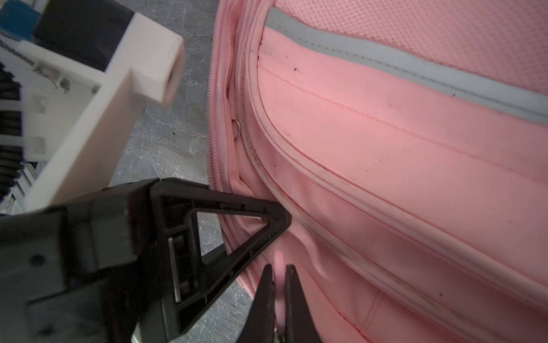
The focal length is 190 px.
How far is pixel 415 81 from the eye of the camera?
0.083 meters

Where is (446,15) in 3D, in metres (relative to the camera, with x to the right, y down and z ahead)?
(0.065, -0.054, 0.074)

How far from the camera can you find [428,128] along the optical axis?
0.082 meters

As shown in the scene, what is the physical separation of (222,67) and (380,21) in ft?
0.272

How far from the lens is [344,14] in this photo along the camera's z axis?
0.294ft

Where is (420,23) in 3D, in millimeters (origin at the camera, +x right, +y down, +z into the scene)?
(57, -53, 76)

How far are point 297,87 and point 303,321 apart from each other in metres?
0.105

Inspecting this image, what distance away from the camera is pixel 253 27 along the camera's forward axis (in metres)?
0.117

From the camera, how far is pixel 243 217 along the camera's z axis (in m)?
0.116

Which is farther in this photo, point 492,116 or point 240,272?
point 240,272

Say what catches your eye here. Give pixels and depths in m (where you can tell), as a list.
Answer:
- small metal ring (236, 127)
- zipper track (213, 119): 0.115 m

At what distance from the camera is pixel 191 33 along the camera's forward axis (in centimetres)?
25.7

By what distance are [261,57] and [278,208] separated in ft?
0.287

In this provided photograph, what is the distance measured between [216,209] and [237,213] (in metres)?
0.013

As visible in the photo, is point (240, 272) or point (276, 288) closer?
point (276, 288)

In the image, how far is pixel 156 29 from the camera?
3.51 inches

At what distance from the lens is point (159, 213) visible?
74mm
